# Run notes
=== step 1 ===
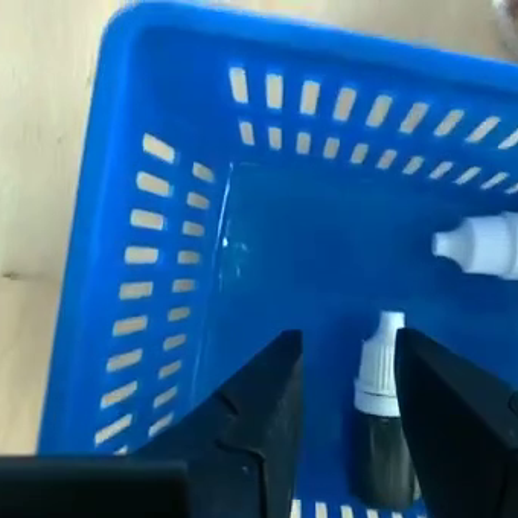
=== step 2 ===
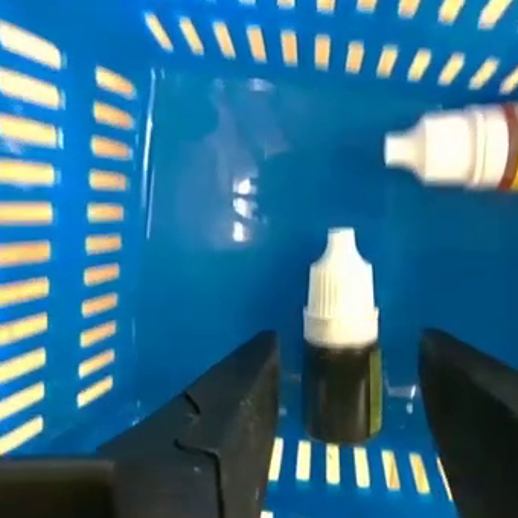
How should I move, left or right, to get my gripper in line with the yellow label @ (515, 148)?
right

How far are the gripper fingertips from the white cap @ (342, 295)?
0.6 in

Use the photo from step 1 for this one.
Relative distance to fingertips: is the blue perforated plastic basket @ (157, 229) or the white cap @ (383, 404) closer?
the white cap

